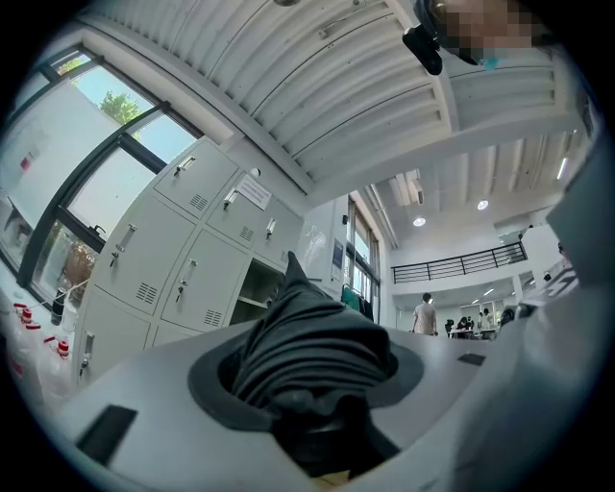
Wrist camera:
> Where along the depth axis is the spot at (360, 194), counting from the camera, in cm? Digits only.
431.4
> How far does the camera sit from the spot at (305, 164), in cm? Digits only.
180.6
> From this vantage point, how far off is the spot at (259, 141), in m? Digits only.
1.385
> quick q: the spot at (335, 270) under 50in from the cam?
no
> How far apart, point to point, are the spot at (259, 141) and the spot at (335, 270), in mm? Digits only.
2038
